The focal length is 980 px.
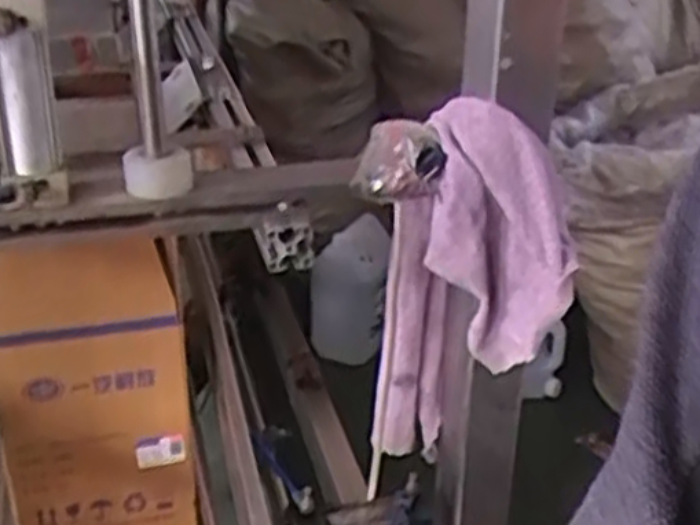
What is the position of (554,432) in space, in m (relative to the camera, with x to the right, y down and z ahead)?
(0.436, 0.361, 2.085)

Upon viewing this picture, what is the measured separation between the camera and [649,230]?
2108mm

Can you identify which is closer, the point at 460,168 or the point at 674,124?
the point at 460,168

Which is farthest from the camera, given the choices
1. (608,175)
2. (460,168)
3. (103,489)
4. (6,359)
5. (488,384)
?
(608,175)

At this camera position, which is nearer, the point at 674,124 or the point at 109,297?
the point at 109,297

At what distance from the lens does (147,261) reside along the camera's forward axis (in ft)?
3.675

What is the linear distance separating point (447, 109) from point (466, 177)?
0.237ft

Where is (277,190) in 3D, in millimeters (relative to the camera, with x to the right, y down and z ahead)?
(-61, -61, 828)

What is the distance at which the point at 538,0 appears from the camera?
804 mm

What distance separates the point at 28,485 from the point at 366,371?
3.956ft

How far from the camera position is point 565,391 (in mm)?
2093

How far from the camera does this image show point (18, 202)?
759mm

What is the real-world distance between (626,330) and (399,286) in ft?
4.498

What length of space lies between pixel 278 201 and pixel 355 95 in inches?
59.94

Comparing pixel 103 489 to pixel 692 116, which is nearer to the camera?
pixel 103 489

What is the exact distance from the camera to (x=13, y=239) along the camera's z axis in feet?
2.540

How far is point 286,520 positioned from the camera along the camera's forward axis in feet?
3.281

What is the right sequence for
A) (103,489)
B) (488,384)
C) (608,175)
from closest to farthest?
(488,384), (103,489), (608,175)

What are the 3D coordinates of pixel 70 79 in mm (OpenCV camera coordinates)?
(-370, -243, 1304)

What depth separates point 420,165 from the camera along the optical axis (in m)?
0.845

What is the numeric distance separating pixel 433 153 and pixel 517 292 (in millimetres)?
151

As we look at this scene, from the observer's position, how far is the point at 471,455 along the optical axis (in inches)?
38.62

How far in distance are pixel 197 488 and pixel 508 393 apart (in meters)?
0.497
